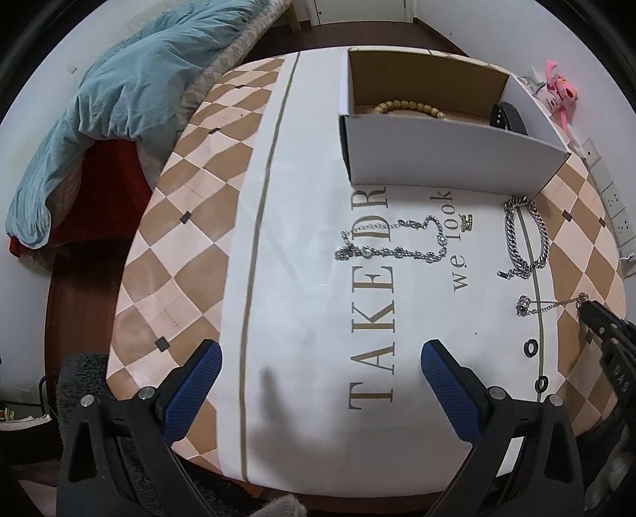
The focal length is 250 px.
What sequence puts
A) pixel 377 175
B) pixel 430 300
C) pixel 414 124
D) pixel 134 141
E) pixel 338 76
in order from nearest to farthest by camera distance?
pixel 414 124 < pixel 430 300 < pixel 377 175 < pixel 338 76 < pixel 134 141

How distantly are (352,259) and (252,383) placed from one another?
11.1cm

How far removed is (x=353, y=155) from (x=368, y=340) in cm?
12.3

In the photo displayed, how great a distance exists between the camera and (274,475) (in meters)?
0.127

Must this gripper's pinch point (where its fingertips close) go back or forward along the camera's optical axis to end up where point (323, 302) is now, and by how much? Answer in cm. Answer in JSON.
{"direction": "forward", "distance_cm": 3.0}

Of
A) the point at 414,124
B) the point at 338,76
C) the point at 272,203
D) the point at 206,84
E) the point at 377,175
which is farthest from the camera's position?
the point at 206,84

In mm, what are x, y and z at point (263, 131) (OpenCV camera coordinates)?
(-60, -149, 226)

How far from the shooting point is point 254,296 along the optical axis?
17.0cm

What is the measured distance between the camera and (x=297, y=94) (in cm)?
24.3

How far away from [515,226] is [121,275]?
118.7 cm

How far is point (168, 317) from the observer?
17.6 cm

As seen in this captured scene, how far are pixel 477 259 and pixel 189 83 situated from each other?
0.521 meters

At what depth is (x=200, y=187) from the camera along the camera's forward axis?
0.214 meters

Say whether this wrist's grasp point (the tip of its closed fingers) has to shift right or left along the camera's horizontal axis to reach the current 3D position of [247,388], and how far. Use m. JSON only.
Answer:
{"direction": "left", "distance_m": 0.050}

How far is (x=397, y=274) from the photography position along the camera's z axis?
0.521 ft

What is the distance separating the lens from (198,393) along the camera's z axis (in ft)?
0.271

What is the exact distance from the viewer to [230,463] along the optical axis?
13.3cm

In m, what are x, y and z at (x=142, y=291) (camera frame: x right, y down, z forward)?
(-0.166, 0.020, 0.185)

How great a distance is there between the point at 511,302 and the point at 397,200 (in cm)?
11.8

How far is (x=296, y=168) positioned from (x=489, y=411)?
0.212 metres

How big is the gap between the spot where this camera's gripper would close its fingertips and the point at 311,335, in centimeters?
2.6

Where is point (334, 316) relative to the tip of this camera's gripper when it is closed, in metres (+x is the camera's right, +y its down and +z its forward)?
(0.010, -0.005, 0.026)

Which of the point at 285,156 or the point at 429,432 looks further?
the point at 285,156

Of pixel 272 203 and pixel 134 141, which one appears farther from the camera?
pixel 134 141

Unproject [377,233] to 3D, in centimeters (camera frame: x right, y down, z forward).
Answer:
(4.1, -2.7, 16.9)

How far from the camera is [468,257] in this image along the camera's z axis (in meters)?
0.154
